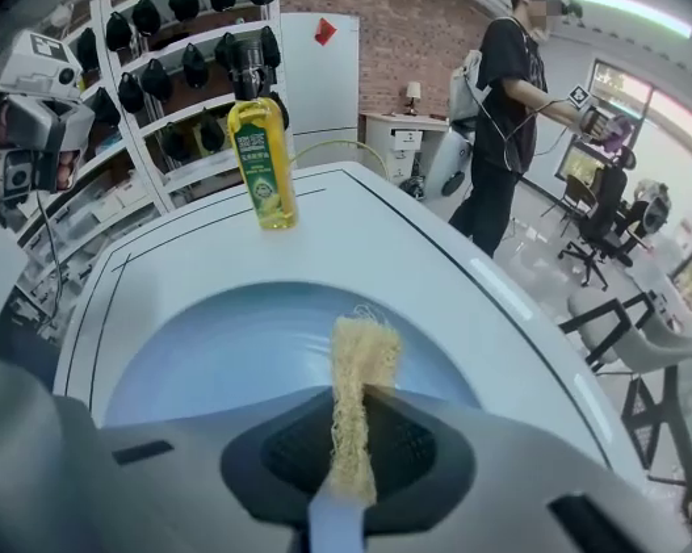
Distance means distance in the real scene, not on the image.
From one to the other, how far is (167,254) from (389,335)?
1.049ft

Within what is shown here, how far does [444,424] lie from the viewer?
5.0 cm

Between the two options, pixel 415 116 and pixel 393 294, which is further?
pixel 415 116

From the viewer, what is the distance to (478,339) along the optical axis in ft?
0.469

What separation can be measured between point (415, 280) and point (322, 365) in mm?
119

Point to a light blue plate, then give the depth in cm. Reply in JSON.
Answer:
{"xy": [235, 351], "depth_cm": 13.5}

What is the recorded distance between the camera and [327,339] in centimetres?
13.8

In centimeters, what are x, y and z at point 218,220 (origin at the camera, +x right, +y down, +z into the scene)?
(-20.2, -9.2, 28.2)

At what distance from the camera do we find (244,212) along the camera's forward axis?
290 mm

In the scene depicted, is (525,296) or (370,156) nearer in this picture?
(525,296)

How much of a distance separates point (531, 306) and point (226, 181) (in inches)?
90.47

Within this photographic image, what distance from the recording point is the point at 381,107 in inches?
70.55

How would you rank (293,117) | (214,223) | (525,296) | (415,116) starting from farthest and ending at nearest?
(415,116), (293,117), (214,223), (525,296)

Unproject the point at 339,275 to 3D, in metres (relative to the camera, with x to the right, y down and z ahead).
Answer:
(-0.007, -0.001, 0.194)

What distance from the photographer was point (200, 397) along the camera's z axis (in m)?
0.111

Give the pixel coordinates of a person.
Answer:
(511, 100)

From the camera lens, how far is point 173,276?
203 mm

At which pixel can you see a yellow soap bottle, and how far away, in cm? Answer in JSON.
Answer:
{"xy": [261, 159], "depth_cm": 18.3}

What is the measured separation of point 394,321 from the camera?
0.123 m

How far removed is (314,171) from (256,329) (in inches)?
14.15
